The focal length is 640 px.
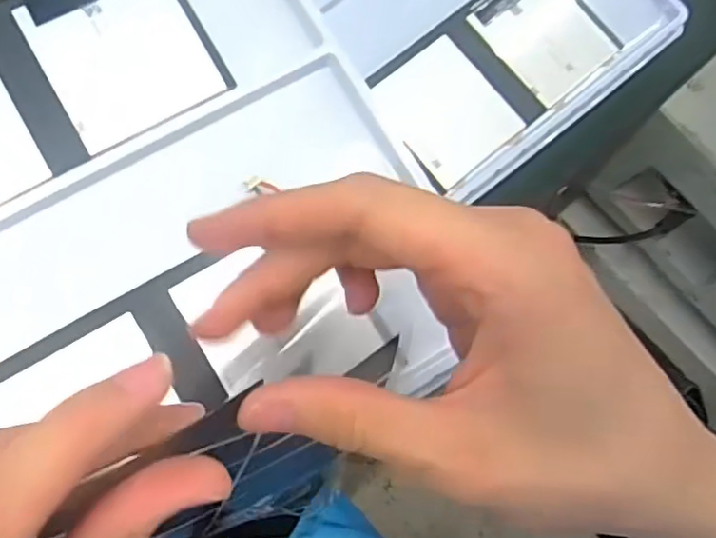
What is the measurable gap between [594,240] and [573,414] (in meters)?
0.581

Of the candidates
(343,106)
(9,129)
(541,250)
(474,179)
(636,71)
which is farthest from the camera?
(636,71)

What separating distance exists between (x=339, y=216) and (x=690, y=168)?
514mm

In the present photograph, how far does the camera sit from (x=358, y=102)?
326mm

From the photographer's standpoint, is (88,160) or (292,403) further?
(88,160)

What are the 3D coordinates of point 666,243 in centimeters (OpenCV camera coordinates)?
(27.9, -2.2, 67.3)

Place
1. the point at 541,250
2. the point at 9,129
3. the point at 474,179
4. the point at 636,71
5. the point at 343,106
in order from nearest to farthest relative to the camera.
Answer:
the point at 541,250
the point at 9,129
the point at 343,106
the point at 474,179
the point at 636,71

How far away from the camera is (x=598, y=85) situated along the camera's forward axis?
48.0cm

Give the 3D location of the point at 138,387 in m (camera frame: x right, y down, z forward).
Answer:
(-0.048, 0.026, 0.132)

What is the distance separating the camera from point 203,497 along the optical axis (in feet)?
0.524

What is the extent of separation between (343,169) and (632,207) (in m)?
0.456

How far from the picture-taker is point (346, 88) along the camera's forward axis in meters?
0.324

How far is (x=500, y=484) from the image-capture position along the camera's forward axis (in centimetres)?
17.3

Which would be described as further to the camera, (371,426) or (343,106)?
(343,106)

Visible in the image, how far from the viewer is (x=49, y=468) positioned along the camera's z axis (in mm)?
116

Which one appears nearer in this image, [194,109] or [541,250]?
[541,250]

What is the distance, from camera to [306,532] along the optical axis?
0.525 metres

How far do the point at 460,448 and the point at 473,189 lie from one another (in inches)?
11.28

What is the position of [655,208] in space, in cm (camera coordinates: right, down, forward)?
(27.4, -5.6, 68.5)

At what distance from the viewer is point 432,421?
0.174m

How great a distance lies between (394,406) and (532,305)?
0.043m

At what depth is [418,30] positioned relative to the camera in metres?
0.457

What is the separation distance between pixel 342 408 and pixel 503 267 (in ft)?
0.180
